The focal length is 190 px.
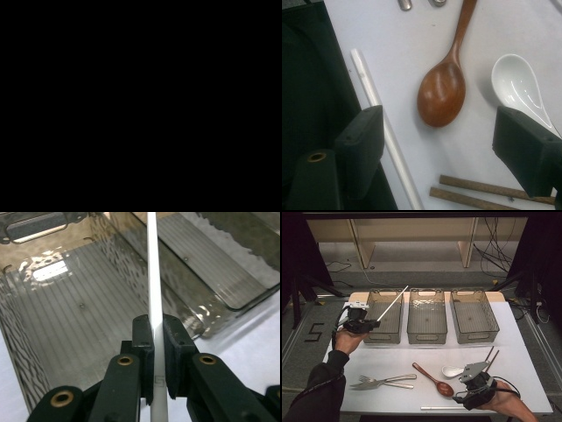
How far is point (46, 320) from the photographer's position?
0.805 feet

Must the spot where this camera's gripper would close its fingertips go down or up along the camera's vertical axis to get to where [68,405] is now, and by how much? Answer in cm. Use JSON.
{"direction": "down", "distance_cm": 1.7}

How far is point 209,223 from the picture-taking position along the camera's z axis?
0.339 meters

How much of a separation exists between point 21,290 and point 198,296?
239 mm

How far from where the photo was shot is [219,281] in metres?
0.300

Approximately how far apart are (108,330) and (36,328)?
0.300 feet

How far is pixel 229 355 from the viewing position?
24.2 centimetres

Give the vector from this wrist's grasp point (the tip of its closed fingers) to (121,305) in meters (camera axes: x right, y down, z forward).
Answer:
(-0.035, -0.024, 0.152)

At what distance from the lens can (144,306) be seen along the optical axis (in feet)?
0.875

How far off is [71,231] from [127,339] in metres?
0.203

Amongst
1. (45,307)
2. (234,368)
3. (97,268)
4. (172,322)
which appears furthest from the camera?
(97,268)

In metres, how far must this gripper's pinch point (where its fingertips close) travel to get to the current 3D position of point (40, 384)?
0.131

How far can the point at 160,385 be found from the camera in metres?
0.086

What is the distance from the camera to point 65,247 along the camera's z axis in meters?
0.314

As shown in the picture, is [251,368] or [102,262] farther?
[102,262]

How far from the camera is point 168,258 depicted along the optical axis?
0.763 feet

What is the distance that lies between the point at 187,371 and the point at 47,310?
0.230 m

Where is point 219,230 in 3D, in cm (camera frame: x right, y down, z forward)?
(13.7, -14.9, 32.8)

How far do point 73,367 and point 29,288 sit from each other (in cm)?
13.8

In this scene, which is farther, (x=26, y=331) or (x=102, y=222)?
(x=102, y=222)

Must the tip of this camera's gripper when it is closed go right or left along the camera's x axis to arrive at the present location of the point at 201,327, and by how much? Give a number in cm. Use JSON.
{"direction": "right", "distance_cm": 4.6}

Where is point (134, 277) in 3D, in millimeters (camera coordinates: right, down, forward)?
(-8, -53, 254)

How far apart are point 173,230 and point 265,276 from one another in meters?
0.176

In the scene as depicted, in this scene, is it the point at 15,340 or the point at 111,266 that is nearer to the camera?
the point at 15,340

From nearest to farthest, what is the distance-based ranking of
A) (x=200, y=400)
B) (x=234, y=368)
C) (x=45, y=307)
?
1. (x=200, y=400)
2. (x=234, y=368)
3. (x=45, y=307)

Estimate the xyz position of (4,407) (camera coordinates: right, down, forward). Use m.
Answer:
(-0.140, 0.094, 0.193)

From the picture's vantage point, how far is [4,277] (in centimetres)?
27.4
